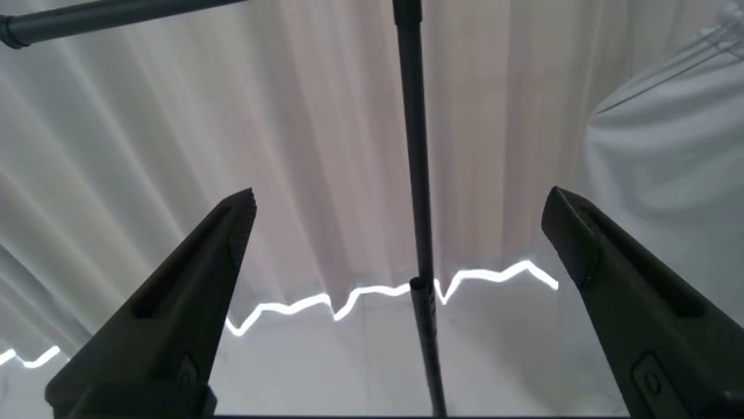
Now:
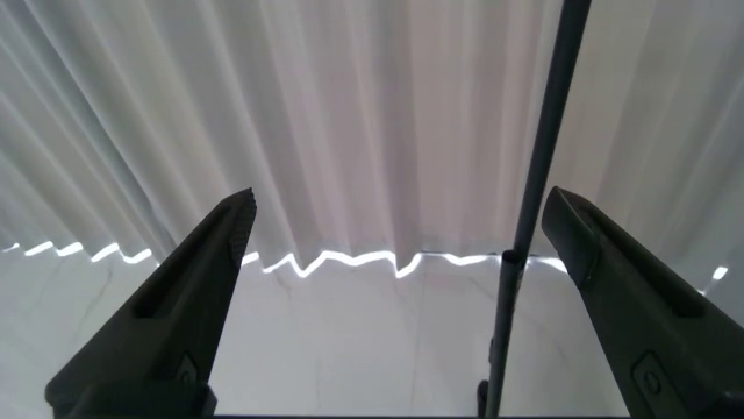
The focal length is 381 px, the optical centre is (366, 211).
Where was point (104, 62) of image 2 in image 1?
out of view
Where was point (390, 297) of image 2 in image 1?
[332, 340]
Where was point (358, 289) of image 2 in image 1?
[299, 339]
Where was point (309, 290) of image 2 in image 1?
[248, 346]
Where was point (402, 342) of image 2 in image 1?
[351, 385]
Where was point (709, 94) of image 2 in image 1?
[570, 104]
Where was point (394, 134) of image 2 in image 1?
[306, 179]
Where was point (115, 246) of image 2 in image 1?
[11, 352]
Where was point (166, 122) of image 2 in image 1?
[57, 203]
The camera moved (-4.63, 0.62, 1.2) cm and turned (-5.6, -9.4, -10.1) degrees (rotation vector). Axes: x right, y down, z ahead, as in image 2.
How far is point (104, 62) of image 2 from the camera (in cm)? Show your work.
Same point in image 1: out of view, so can't triangulate
Depth by eye ≈ 101.1 cm
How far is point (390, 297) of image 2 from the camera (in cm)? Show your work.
Same point in image 1: (332, 340)
Lens distortion: small
Without the rotation = (332, 340) rotated by (5.6, 9.4, 10.1) degrees = (376, 297)
Disparity in x = 376 - 390 = -14 px
Pixels from centre = 376 - 366 = 10 px
Depth = (focal length × move right - pixels from centre × move ahead) / disparity = (381 × (-4.63) - 10 × 1.2) / (-14) = (-1764.03 - 12) / (-14) = -1776.03 / (-14) = 126.9 cm
